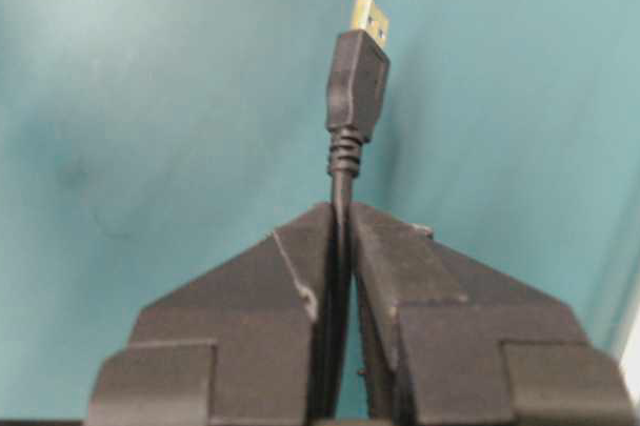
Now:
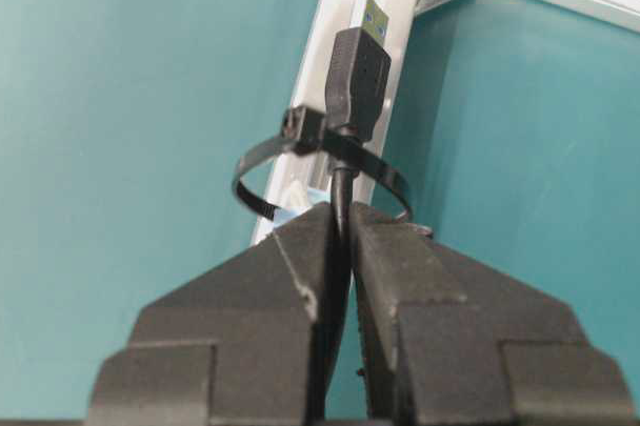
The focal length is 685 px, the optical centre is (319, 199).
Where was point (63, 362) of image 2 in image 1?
out of view
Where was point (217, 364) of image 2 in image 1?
on the gripper
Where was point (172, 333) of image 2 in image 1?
on the gripper
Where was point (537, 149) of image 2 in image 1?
out of view
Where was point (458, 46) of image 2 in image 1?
out of view
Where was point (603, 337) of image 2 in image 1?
out of view
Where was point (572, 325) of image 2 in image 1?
on the gripper
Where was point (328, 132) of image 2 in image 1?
moved
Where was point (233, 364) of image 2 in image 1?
on the gripper
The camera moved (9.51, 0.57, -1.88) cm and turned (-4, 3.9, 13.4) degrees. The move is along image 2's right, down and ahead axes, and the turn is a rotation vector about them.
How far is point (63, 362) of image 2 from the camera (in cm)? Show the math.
In image 1: out of view, so can't triangulate
Estimated depth ≈ 19.6 cm
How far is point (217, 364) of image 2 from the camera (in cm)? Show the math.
In image 1: it moves with the camera, so can't triangulate
Estimated depth ≈ 7.1 cm
